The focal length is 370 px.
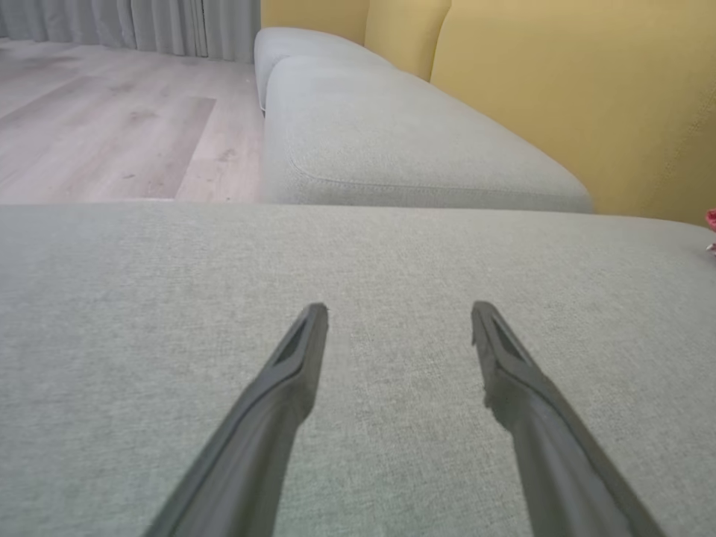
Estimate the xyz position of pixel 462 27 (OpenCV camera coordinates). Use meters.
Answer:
(0.350, -0.810, 1.203)

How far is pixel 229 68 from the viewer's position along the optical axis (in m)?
2.819

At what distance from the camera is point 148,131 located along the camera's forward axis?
1523mm

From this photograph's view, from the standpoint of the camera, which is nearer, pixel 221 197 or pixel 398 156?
pixel 398 156

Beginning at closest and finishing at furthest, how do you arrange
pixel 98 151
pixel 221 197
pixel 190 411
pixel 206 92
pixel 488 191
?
pixel 190 411, pixel 488 191, pixel 221 197, pixel 98 151, pixel 206 92

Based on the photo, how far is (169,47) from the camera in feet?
9.999

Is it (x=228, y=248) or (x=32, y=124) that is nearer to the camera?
(x=228, y=248)

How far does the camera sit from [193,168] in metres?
1.275

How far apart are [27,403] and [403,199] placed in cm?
44.5

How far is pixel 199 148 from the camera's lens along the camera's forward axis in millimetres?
1437

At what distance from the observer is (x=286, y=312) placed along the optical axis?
20.2 cm

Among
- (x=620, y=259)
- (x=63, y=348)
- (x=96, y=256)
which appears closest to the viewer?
(x=63, y=348)

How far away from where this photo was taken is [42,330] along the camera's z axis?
0.593 ft

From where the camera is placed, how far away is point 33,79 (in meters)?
1.990

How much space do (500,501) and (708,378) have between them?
169 millimetres

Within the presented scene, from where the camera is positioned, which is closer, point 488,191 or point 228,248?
point 228,248

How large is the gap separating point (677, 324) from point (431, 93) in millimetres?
903

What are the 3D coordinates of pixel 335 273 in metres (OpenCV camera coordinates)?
(-0.014, 0.003, 0.236)

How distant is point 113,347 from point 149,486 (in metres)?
0.073

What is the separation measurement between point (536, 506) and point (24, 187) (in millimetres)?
1403

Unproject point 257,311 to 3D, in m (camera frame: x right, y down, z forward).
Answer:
(-0.053, 0.023, 0.201)

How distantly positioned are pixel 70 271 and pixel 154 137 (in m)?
1.486

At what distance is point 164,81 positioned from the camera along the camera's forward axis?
2254 millimetres
